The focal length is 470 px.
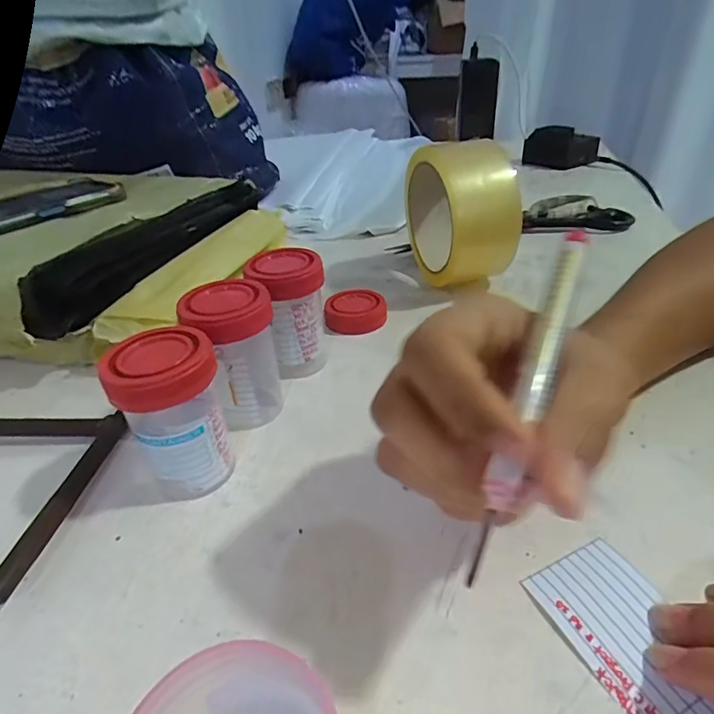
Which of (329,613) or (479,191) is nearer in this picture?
(329,613)

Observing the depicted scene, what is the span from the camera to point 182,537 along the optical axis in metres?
0.195

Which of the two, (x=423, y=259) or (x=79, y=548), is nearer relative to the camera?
(x=79, y=548)

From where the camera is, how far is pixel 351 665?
0.150m

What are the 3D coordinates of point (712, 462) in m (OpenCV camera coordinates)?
(0.156, 0.047, 0.207)

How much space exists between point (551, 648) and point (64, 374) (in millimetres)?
301

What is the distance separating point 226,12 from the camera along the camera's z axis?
120.9cm

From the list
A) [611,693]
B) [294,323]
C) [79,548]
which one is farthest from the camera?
[294,323]

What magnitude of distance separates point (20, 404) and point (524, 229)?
1.394 ft

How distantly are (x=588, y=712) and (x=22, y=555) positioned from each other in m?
0.200

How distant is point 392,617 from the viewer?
16.2 centimetres

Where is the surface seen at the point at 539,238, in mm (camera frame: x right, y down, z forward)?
(174, -112, 444)

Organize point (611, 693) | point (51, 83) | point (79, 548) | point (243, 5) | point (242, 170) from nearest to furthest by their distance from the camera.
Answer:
1. point (611, 693)
2. point (79, 548)
3. point (51, 83)
4. point (242, 170)
5. point (243, 5)

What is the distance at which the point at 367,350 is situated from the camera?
30.2 centimetres

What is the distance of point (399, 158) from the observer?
2.653 feet

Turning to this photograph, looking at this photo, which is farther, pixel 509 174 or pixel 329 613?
pixel 509 174

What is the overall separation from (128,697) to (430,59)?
6.333 feet

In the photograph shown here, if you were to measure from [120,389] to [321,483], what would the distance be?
9.3cm

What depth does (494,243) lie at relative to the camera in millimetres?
340

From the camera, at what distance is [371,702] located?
0.141m

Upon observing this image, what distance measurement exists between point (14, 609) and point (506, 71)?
879 mm

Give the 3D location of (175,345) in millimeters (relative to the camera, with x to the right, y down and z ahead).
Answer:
(-74, -5, 193)

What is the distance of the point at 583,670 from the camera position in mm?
144
